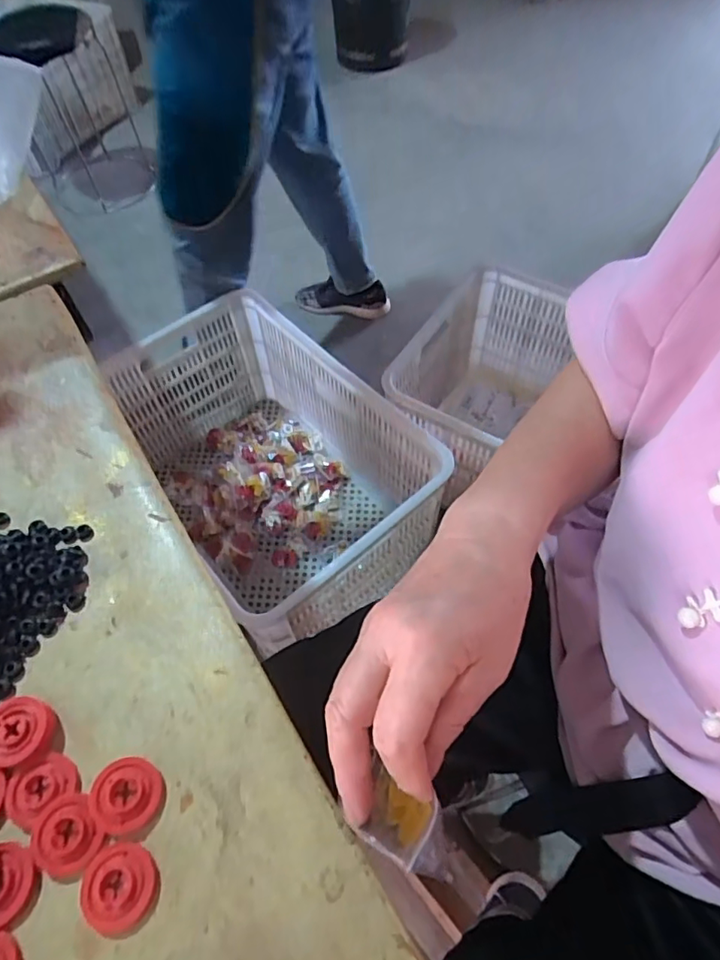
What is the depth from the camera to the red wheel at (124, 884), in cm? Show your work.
Opposite edges: (119, 841), (119, 938)
Physical size parallel to the image plane ≈ 4.4 cm
Apparent size = 938 − 841 = 97 px
Focal length ≈ 550 px
Distance from the camera = focal length × physical size ÷ apparent size = 550 × 4.4 ÷ 97 = 24.9 cm
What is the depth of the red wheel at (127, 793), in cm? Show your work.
Opposite edges: (127, 757), (127, 838)
Physical size parallel to the image plane ≈ 4.0 cm
Apparent size = 838 − 757 = 81 px
Distance from the camera = focal length × physical size ÷ apparent size = 550 × 4.0 ÷ 81 = 27.2 cm
